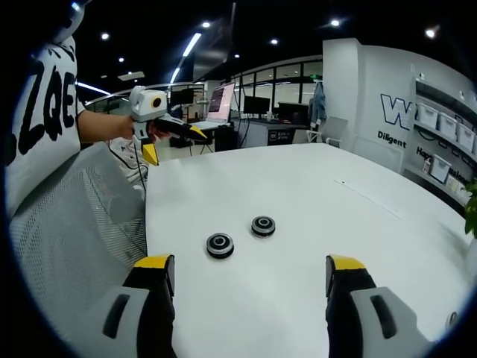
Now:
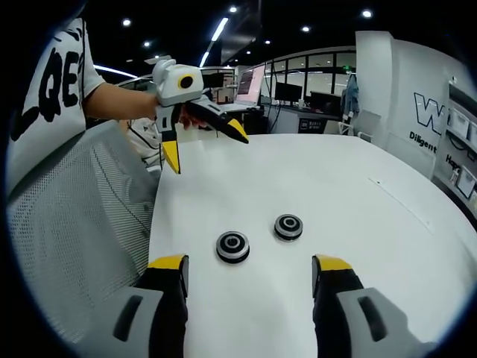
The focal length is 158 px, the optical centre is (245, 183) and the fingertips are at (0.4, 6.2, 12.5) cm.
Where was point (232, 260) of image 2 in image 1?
[221, 255]
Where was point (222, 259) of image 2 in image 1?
[212, 255]
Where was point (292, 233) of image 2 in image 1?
[266, 230]
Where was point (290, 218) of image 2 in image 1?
[264, 218]
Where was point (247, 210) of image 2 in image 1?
[226, 215]
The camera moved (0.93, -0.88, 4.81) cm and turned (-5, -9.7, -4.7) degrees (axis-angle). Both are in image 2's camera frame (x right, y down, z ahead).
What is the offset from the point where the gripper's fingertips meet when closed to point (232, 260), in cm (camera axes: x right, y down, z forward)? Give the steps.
In image 1: (221, 255)
Lens distortion: small
Corrected for the turn = (221, 255) rotated by (5, 9.7, 4.7) degrees = (243, 237)
Parallax in y = 237 - 260 = -23 px
Pixels from centre = 237 - 183 = 54 px
Depth = (focal length * move down - pixels from centre * move ahead) / parallax = (158 * (-0.88) - 54 * 4.81) / (-23) = (-139.04 - 259.74) / (-23) = -398.78 / (-23) = 17.3 cm
Right of the camera ≈ -1.6 cm
Down from the camera ≈ 9.2 cm
Offset = (right, down, depth) - fingertips = (-1.6, 9.2, 17.3) - (0.4, 6.2, 12.5) = (-2.0, 3.0, 4.8) cm
Between the fingers? no
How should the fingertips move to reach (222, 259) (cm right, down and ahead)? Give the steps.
In image 1: (212, 255)
Lens distortion: small
Corrected for the turn = (212, 255) rotated by (5, 9.7, 4.7) degrees = (235, 236)
Parallax in y = 236 - 259 = -23 px
Pixels from centre = 236 - 183 = 53 px
Depth = (focal length * move down - pixels from centre * move ahead) / parallax = (158 * (-0.88) - 53 * 4.81) / (-23) = (-139.04 - 254.93) / (-23) = -393.97 / (-23) = 17.1 cm
Right of the camera ≈ -2.7 cm
Down from the camera ≈ 8.9 cm
Offset = (right, down, depth) - fingertips = (-2.7, 8.9, 17.1) - (0.4, 6.2, 12.5) = (-3.1, 2.7, 4.6) cm
Between the fingers? no
